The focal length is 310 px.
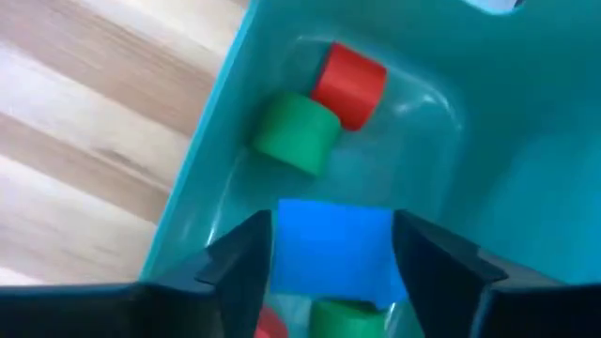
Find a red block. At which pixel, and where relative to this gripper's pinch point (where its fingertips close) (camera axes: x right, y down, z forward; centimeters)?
(350, 81), offset (1.1, -6.1, 3.9)

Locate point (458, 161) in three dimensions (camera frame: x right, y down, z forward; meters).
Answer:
(0.089, -0.005, 0.178)

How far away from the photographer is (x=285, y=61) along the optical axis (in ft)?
0.53

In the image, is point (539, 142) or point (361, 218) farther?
point (539, 142)

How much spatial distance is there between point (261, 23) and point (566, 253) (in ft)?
0.52

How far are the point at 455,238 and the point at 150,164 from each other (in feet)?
0.45

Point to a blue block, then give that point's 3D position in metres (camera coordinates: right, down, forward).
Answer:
(334, 247), at (0.010, 0.027, 0.105)

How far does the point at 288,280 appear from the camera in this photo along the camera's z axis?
10.2 centimetres

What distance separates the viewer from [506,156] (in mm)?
166

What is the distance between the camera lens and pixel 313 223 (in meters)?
0.10

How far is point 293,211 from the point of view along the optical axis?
4.11 inches

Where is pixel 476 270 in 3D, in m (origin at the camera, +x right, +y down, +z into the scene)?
(0.035, 0.021, 0.063)

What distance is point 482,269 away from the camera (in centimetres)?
6.4

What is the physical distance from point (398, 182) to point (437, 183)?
0.077ft

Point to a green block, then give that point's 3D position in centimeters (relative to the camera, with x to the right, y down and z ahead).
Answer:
(298, 130), at (-0.4, -1.8, 13.9)

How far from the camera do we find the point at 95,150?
144 mm

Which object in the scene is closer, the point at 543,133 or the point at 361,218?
the point at 361,218

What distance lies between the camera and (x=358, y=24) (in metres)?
0.16

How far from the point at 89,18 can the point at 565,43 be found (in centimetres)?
20.9

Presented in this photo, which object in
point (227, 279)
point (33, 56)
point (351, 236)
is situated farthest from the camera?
point (33, 56)
